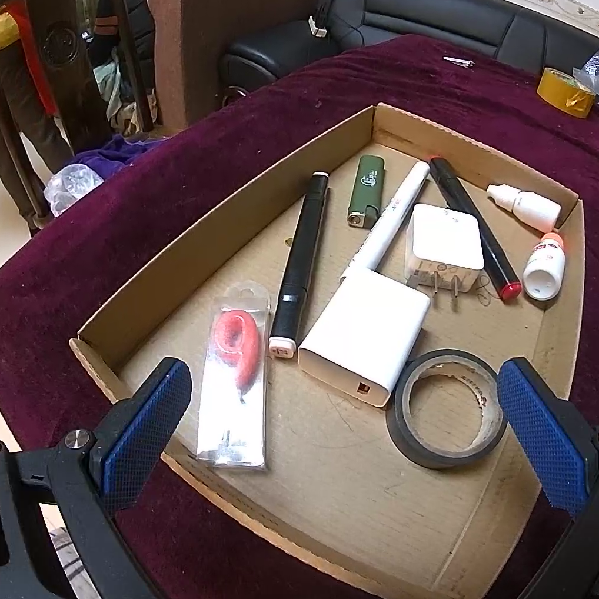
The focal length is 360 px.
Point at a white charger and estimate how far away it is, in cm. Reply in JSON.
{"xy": [446, 249], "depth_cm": 20.6}
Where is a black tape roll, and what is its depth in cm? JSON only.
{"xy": [449, 411], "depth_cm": 16.4}
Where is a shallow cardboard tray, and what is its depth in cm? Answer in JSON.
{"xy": [222, 219], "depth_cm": 20.0}
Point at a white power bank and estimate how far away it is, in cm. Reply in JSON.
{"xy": [363, 337], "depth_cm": 15.9}
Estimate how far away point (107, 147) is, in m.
0.664
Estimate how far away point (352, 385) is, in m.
0.157
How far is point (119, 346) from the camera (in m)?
0.156
